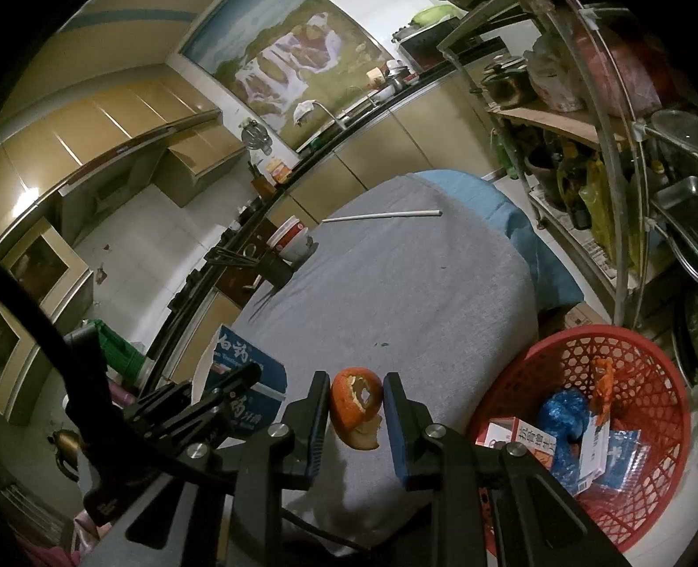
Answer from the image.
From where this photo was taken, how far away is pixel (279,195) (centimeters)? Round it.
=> It's about 168 centimeters away.
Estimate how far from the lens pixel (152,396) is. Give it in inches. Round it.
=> Estimated at 7 inches.
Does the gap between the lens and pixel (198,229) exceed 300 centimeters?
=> nope
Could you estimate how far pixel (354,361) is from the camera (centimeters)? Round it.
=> It's 34 centimeters away.
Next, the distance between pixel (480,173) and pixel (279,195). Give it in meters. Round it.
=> 1.29 meters or so.
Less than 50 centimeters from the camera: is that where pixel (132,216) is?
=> nope
